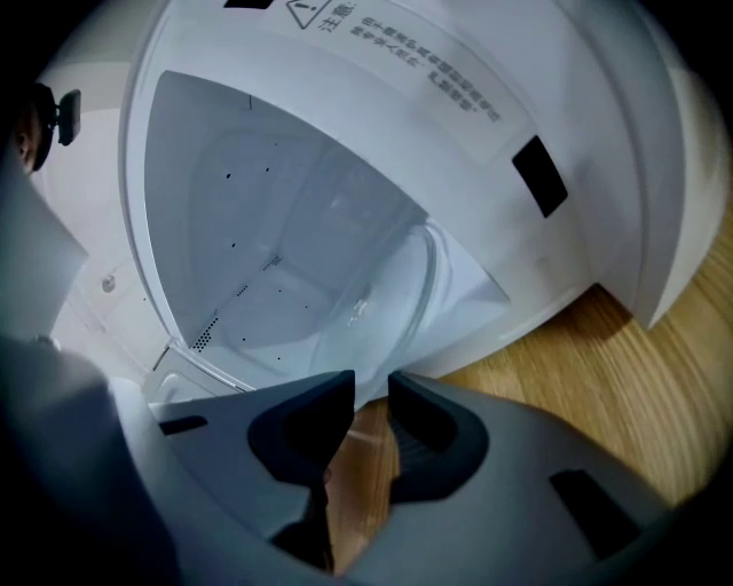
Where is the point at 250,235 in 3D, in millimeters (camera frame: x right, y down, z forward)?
(-184, -82, 225)

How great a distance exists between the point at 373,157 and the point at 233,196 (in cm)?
19.7

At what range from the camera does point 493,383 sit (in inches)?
3.42

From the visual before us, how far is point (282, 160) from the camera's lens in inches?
6.81

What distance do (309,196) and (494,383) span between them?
32.9 centimetres

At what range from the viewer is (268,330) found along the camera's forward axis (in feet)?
0.86

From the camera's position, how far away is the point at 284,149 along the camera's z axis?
6.24 inches

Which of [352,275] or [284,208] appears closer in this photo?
[284,208]

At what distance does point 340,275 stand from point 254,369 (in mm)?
235

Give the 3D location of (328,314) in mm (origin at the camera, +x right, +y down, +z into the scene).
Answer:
(-88, 51, 341)

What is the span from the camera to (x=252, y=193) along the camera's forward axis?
0.17 meters

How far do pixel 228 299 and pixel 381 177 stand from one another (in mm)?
306

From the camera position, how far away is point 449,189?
0.127ft

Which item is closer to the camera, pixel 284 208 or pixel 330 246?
pixel 284 208

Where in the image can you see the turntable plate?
[389,299]

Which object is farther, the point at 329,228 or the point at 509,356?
the point at 329,228

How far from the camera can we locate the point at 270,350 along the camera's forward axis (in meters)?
0.24

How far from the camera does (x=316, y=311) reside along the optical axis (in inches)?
13.68
